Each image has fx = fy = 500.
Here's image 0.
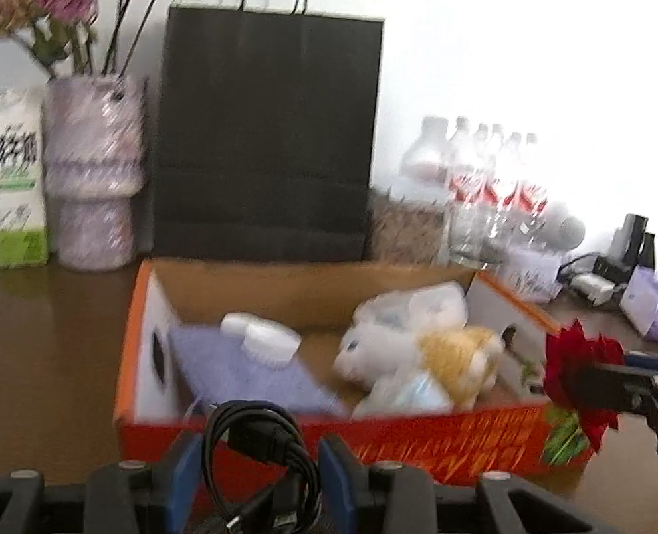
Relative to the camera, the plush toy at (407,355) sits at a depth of 35.7 cm.
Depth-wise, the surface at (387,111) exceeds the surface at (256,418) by 52.9 cm.
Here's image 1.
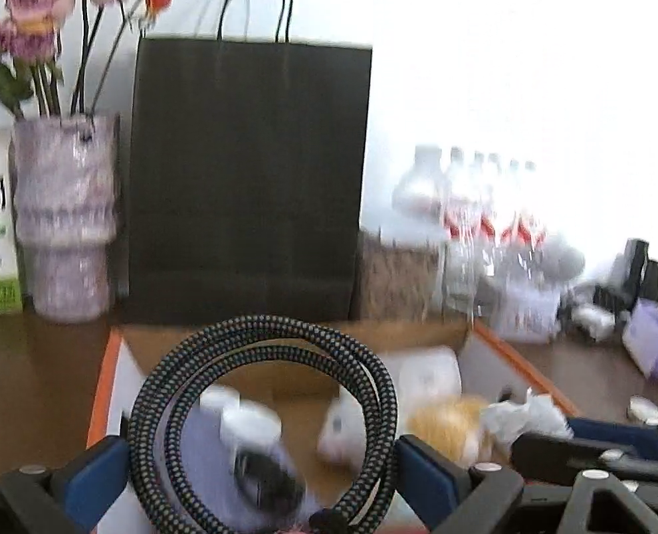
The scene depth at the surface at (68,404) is 37.8 cm.
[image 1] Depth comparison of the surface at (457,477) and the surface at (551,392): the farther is the surface at (551,392).
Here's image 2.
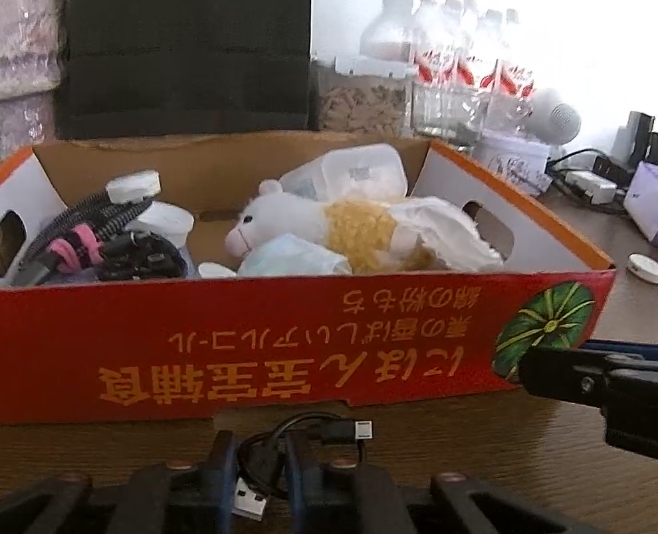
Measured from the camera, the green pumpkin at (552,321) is 21.9 cm away.
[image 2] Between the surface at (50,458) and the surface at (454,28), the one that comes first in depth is the surface at (50,458).
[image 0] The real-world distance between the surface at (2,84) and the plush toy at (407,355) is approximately 64.8 cm.
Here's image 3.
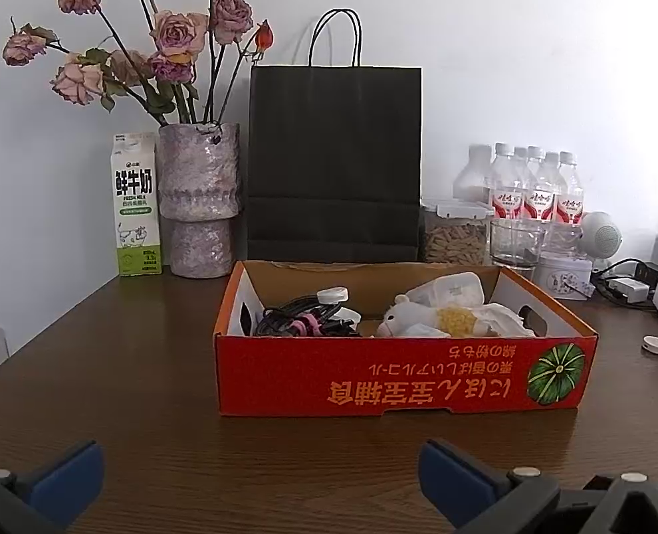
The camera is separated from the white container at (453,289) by 52.2 cm.
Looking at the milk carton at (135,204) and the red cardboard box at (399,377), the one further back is the milk carton.
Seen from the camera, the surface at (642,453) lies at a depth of 33.4 cm.
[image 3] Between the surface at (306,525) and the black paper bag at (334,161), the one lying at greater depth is the black paper bag at (334,161).
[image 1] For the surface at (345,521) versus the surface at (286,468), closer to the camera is the surface at (345,521).
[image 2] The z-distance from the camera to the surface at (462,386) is 22.7 cm.
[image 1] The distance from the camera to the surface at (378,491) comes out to 12.9 cm.
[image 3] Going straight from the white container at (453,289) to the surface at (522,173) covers 38.2 cm.
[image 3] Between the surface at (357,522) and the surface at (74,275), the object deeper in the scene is the surface at (74,275).
